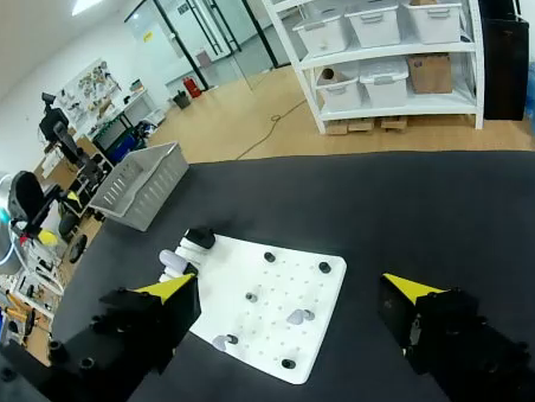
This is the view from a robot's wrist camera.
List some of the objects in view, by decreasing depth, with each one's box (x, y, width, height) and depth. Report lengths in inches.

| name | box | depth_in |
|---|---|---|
| white storage bin | [316, 65, 47, 46] | 60.7 |
| white storage bin | [360, 58, 48, 50] | 52.4 |
| cardboard box | [407, 53, 45, 41] | 51.8 |
| white metal shelf | [320, 87, 157, 34] | 51.0 |
| white storage bin | [292, 8, 57, 48] | 49.3 |
| white metal shelf | [301, 33, 175, 37] | 43.3 |
| gray plastic basket | [90, 142, 98, 89] | 19.2 |
| white pegboard | [175, 235, 172, 149] | 10.9 |

